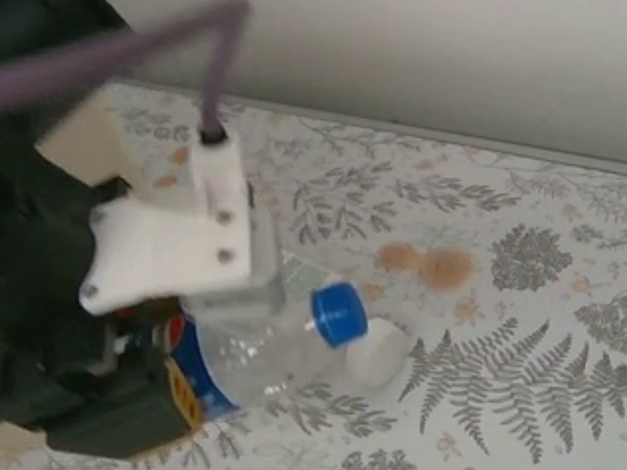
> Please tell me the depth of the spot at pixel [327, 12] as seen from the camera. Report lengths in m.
The depth is 0.703 meters.
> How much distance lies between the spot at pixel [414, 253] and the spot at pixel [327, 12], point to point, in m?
Best guess: 0.257 meters.
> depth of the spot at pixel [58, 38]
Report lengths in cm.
Roughly 27.2 centimeters.
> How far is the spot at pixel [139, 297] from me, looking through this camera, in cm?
31.3 centimeters or so.
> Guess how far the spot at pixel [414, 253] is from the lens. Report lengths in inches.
Close to 22.6 inches.
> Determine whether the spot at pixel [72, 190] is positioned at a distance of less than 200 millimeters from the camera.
No.
